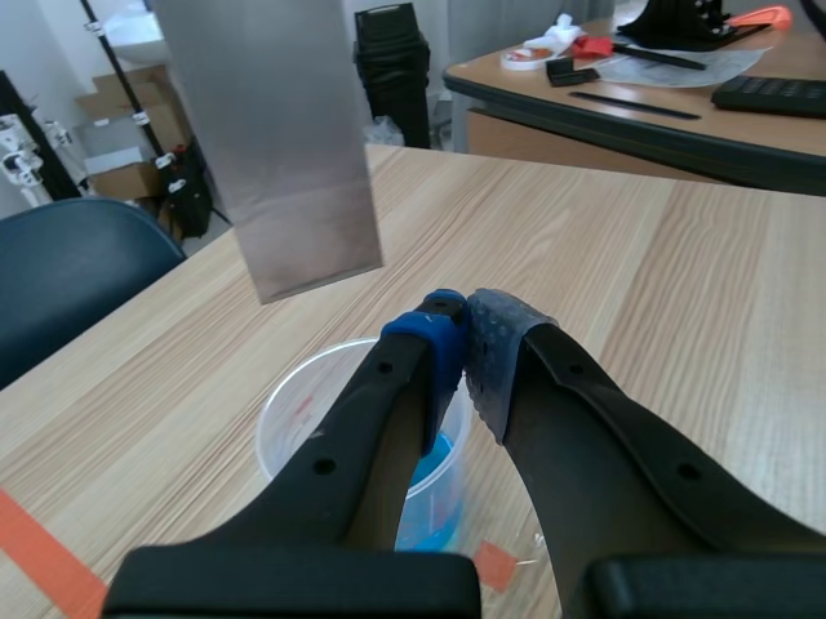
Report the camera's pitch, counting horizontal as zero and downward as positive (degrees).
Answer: 39°.
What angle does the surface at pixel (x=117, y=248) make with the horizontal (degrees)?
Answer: 58°.
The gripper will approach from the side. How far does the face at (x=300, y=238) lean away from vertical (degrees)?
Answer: 4°.
